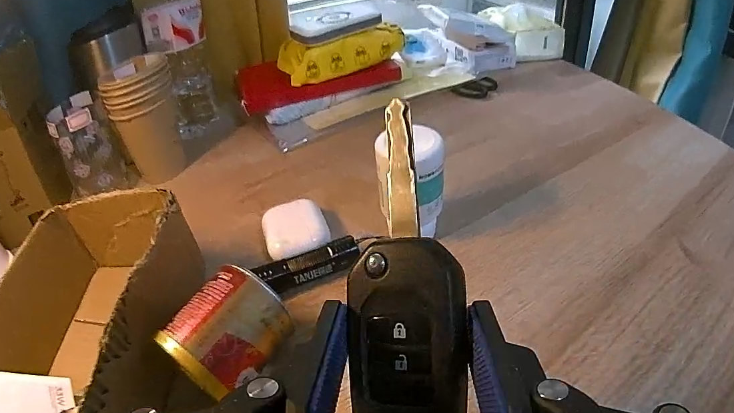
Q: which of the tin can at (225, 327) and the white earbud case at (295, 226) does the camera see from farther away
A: the white earbud case
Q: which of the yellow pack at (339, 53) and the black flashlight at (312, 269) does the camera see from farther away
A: the yellow pack
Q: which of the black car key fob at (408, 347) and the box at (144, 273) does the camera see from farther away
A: the box
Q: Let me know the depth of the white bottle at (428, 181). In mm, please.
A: 250 millimeters
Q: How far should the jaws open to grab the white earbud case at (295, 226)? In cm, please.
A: 4.5 centimeters
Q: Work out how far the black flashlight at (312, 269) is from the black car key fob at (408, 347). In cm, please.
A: 16.4 centimeters
